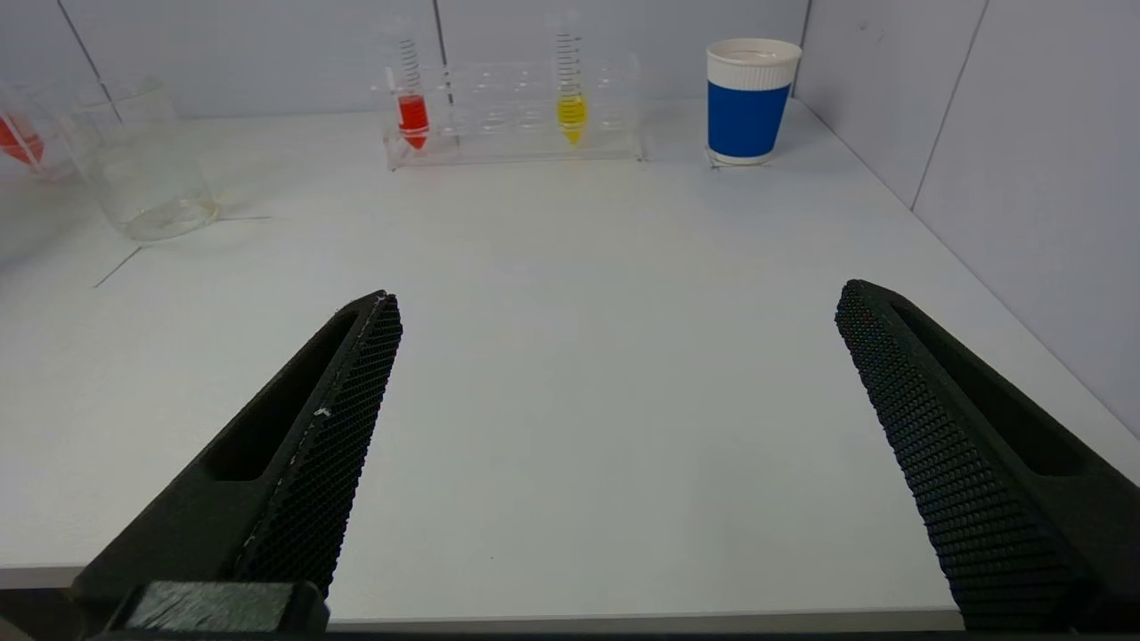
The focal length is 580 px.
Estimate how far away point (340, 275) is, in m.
0.401
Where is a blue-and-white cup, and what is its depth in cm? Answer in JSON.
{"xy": [753, 63], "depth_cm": 45.5}
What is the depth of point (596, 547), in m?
0.233
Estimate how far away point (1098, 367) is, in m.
0.286
